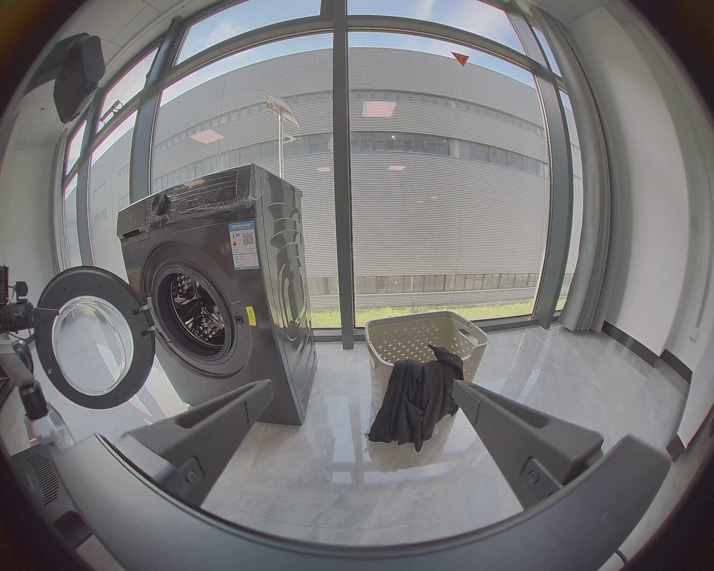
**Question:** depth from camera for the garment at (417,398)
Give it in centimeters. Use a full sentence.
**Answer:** The distance between the lens and the garment at (417,398) is 47.1 centimeters.

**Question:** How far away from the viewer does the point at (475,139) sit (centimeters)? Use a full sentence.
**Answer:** The picture puts the point at (475,139) at a depth of 85.2 centimeters.

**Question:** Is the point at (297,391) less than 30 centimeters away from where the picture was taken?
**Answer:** No

